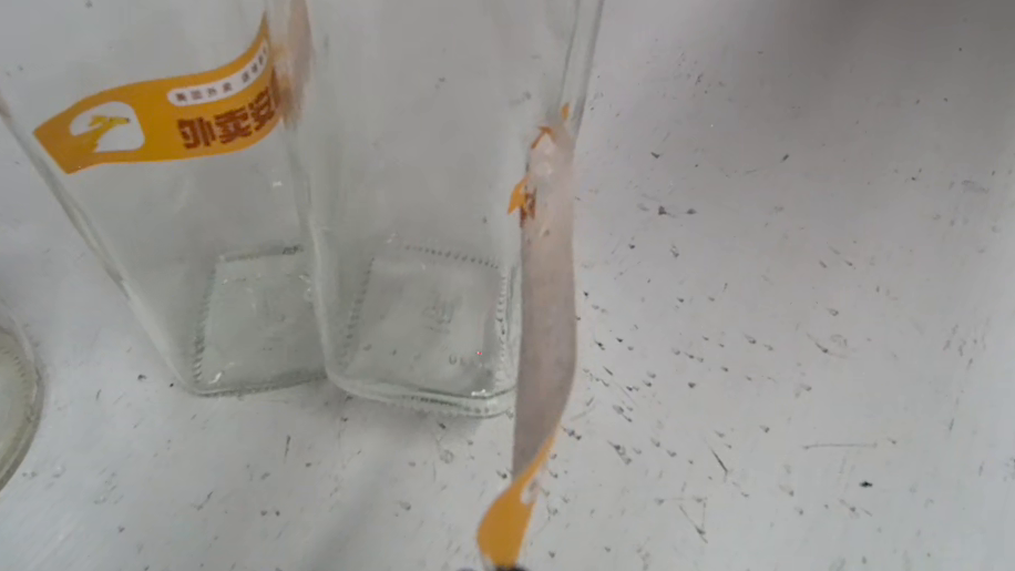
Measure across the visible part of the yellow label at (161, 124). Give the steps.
True size ≈ 4.5 cm
Edges: (59, 168), (272, 77)
Apparent size = √((272 − 59)² + (168 − 77)²) = 232 px
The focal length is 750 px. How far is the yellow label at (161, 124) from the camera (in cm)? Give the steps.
Depth = focal length × true size ÷ apparent size = 750 × 4.5 ÷ 232 = 14.5 cm
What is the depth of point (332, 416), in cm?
22.1
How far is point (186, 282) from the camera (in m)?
0.182
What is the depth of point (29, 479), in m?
0.213
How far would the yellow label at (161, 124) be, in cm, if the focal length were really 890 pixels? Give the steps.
Depth = focal length × true size ÷ apparent size = 890 × 4.5 ÷ 232 = 17.3 cm
